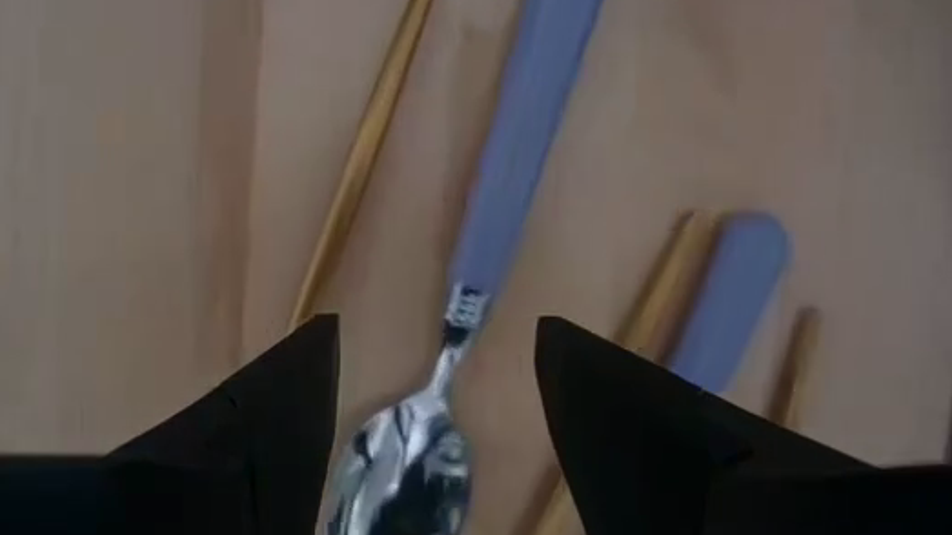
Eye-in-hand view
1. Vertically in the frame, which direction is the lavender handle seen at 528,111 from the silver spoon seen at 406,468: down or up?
Up
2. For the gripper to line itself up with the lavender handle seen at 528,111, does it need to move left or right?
Right
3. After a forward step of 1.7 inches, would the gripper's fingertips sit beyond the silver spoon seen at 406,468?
Yes
